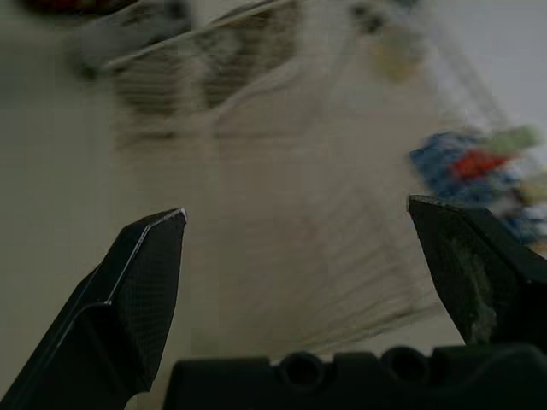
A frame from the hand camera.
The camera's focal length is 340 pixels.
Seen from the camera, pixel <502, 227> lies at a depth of 7.1 cm.
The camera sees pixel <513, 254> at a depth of 6.4 cm.
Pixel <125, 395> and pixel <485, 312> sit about 7.6 cm from each other.
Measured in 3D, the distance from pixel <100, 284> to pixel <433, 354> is 6.0 cm.
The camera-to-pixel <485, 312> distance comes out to 6.8 cm.
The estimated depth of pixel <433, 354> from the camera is 5.4 cm.
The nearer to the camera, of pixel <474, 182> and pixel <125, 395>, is pixel <125, 395>.
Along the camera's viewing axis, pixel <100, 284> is 6.2 cm out.
